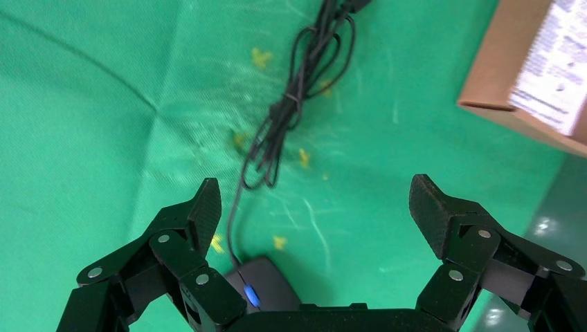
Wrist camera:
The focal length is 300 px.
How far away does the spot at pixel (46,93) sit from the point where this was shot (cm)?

18.6 cm

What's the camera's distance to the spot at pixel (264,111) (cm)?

22.9 cm

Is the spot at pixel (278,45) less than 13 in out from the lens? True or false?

True

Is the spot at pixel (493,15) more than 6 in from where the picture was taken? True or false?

True

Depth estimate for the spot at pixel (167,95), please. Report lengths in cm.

20.8 cm

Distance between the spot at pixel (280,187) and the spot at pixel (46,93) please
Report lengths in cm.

16.9 cm

